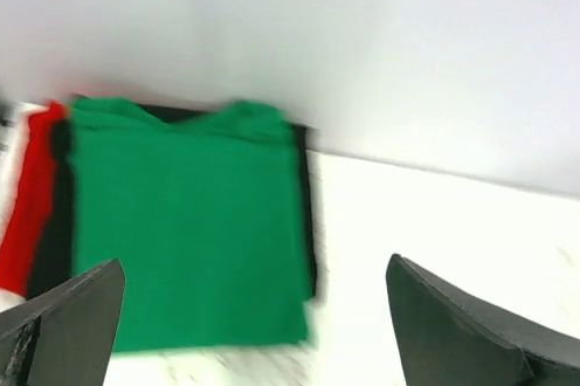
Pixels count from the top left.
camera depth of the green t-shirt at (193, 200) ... 415mm
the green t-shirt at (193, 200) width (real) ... 203mm
